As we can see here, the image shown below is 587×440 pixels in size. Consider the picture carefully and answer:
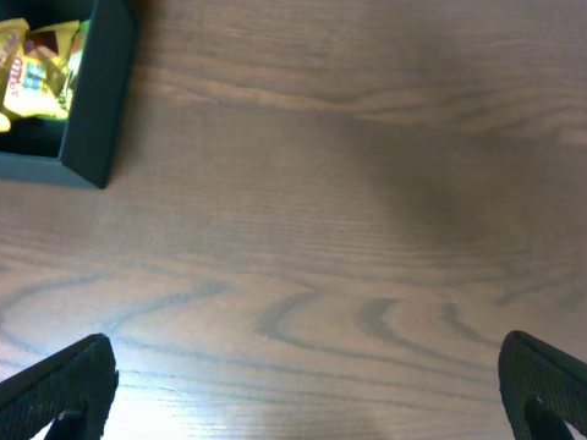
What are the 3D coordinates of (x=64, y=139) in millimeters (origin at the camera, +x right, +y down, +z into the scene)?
(-171, -60, 297)

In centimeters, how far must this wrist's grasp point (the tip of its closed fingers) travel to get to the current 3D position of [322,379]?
28.2

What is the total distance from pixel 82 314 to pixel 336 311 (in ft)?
0.740

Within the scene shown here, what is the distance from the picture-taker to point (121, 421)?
335mm

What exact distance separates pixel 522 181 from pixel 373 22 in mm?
234

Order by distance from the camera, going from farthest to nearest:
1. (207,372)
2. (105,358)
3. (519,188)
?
(519,188) → (207,372) → (105,358)

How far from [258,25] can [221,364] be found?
34.3 cm

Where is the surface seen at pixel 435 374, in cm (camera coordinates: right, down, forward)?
(13.2, 14.3, 36.2)

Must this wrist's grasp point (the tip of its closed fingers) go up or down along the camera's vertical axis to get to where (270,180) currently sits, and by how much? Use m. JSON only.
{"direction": "up", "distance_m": 0.073}

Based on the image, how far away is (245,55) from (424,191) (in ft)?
0.761

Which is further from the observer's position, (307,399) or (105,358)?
(307,399)

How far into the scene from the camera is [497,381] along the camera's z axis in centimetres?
36.5

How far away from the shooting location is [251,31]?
0.418 m

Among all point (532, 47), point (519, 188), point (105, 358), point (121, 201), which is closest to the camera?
point (105, 358)

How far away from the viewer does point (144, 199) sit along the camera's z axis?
374mm

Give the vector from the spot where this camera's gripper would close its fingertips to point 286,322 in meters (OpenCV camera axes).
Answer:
(-0.007, 0.058, 0.266)

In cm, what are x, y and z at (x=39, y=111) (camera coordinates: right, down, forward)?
(-22.3, -9.5, 35.0)

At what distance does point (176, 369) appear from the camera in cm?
34.6

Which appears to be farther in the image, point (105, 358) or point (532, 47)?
point (532, 47)

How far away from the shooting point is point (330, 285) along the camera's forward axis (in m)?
0.371

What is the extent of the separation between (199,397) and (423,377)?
0.201m

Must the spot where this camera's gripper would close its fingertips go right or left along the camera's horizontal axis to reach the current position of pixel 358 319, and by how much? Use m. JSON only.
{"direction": "right", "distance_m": 0.059}

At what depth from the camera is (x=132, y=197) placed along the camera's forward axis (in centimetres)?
37.3

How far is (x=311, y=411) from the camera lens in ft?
1.142

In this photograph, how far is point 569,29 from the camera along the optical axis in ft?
1.482

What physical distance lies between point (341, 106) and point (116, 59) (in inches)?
8.63
